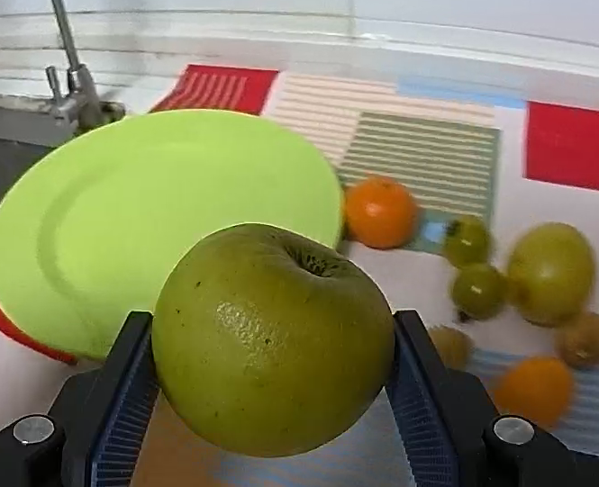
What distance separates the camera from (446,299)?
0.288m

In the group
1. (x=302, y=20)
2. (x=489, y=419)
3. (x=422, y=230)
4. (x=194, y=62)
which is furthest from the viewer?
(x=194, y=62)

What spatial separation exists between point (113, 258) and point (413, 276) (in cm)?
17.4

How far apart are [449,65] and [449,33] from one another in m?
0.026

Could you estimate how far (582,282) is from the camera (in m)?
0.242

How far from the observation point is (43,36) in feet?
1.721

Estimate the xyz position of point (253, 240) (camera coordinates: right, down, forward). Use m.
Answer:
(-0.009, 0.000, 0.104)

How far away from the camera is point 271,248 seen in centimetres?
10.2

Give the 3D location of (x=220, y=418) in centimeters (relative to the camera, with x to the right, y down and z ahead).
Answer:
(-1.3, 3.1, 9.3)

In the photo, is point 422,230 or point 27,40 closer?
point 422,230

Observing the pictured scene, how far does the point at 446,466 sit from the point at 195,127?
353mm

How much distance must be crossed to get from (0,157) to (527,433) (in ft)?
1.662

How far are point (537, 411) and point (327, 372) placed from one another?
0.164 metres

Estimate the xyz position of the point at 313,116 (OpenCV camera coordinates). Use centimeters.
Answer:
(1.1, -9.7, 42.0)

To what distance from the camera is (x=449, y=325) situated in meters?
0.275

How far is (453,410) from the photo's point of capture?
0.081 meters

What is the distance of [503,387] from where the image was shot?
0.732ft

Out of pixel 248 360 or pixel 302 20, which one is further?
pixel 302 20

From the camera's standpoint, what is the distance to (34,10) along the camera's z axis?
1.708 feet

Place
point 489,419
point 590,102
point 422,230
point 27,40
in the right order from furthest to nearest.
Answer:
point 27,40 > point 590,102 > point 422,230 > point 489,419

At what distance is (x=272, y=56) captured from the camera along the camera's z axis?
456 millimetres

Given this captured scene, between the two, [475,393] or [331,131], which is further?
[331,131]

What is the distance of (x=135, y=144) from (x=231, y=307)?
1.054ft
